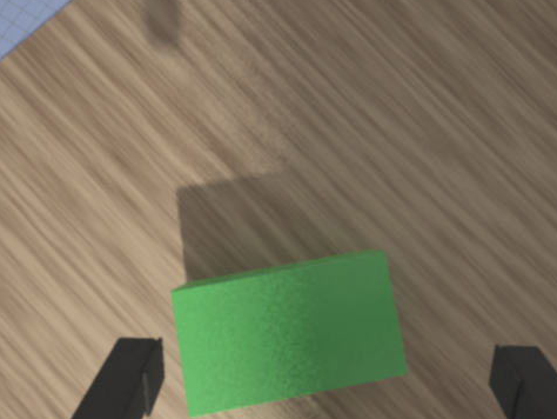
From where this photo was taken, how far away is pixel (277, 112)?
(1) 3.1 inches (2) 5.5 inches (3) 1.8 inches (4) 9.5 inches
(4) 9.5 inches
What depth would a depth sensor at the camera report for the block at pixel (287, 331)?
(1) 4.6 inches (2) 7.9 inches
(2) 7.9 inches
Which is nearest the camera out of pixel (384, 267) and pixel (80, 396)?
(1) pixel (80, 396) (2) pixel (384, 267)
(2) pixel (384, 267)
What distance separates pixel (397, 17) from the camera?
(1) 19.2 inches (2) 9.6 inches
(2) 9.6 inches
